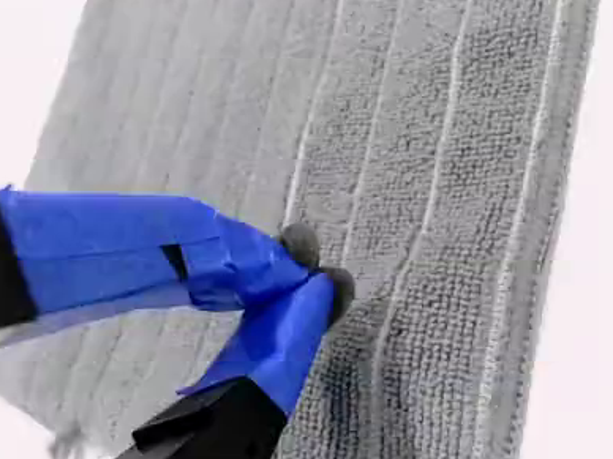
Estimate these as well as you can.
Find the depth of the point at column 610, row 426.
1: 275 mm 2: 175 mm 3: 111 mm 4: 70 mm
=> 3
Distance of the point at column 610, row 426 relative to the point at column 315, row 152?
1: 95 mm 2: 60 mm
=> 1
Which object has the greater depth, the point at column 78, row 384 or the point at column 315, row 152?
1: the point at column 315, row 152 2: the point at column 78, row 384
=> 2
